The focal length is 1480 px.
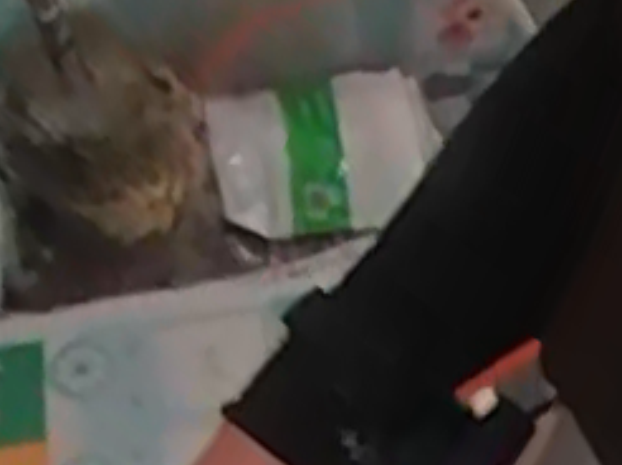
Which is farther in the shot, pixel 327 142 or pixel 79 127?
pixel 327 142

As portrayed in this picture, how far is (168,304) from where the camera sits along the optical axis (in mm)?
967

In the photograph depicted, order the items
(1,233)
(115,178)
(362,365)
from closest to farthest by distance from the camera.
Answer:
(362,365) < (115,178) < (1,233)

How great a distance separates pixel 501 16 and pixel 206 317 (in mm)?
313

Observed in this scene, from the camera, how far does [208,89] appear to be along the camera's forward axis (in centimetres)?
102.7

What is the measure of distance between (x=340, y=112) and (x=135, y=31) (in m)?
0.146

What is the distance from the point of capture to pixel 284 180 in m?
1.025

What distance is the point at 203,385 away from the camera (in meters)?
0.933

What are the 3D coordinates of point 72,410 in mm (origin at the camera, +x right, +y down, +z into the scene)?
(-150, 112, 940)

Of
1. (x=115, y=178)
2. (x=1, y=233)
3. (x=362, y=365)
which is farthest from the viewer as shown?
(x=1, y=233)

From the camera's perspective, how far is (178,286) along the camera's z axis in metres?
0.977

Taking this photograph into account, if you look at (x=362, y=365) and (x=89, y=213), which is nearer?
(x=362, y=365)

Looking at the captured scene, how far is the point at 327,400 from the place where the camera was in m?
0.591

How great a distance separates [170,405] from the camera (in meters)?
0.939

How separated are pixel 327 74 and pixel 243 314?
19.6cm

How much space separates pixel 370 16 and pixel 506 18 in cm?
10.0

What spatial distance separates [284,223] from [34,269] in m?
0.174

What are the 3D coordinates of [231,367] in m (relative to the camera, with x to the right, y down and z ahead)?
(-0.051, 0.086, 0.950)

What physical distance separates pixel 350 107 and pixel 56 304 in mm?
236

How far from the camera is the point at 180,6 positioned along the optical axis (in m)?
0.995

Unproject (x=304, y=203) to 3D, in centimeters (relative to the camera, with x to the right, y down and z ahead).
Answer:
(-0.4, -1.9, 101.0)

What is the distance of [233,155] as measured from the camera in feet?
3.360
